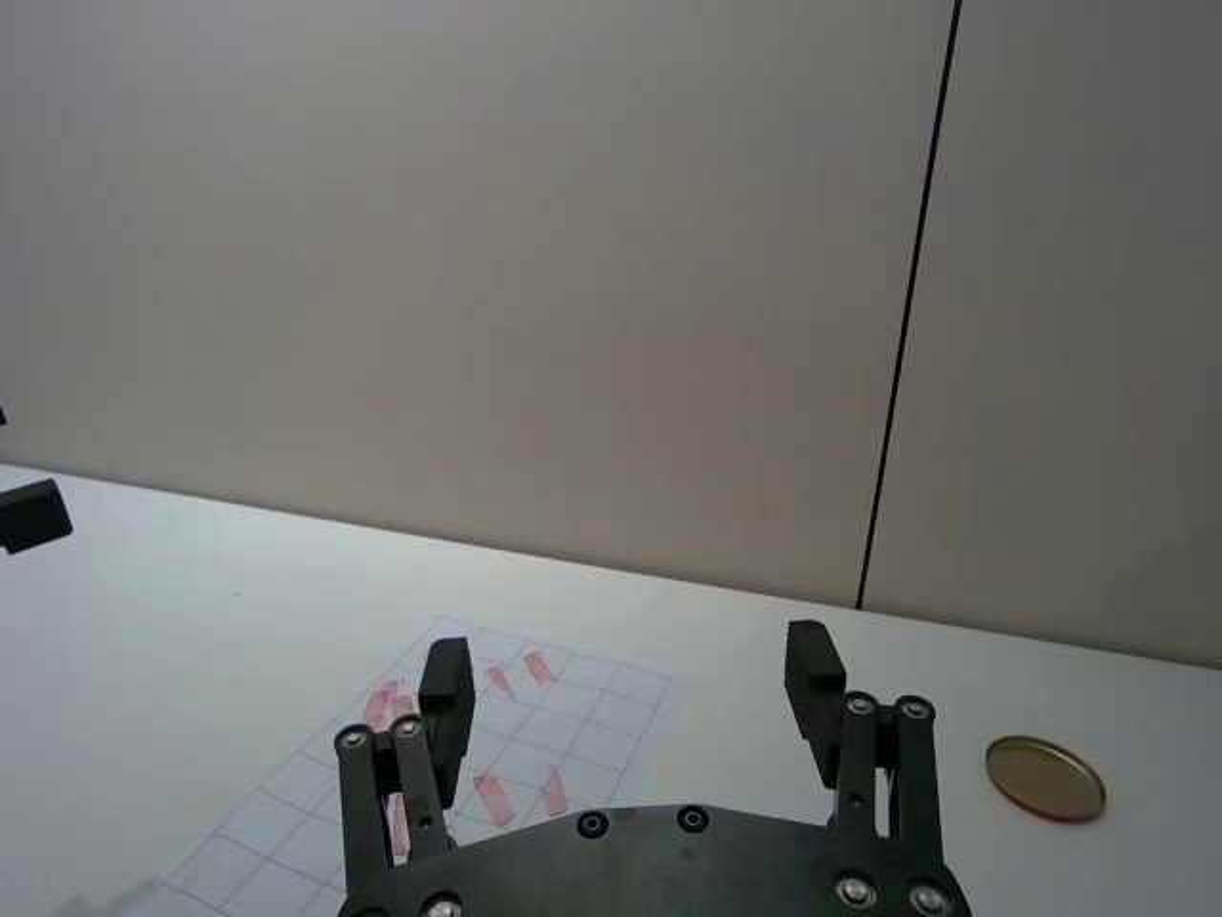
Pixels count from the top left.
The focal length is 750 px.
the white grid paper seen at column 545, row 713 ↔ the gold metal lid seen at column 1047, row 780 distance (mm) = 319
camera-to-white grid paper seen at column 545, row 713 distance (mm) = 507
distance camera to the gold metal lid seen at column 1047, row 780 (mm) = 462
